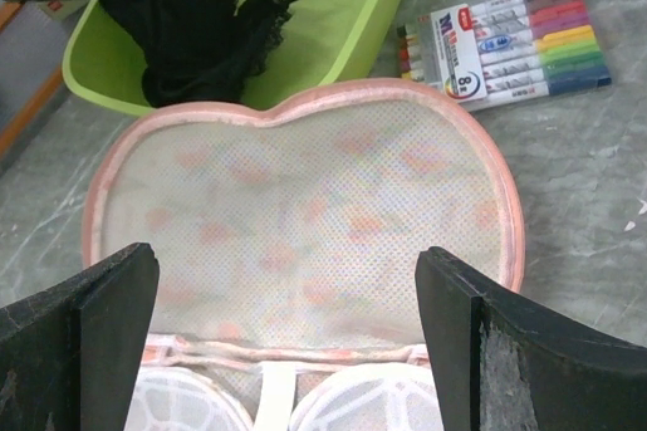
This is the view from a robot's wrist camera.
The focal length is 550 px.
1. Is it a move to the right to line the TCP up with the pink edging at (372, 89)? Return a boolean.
true
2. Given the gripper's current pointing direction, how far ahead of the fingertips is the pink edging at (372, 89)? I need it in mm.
about 189 mm
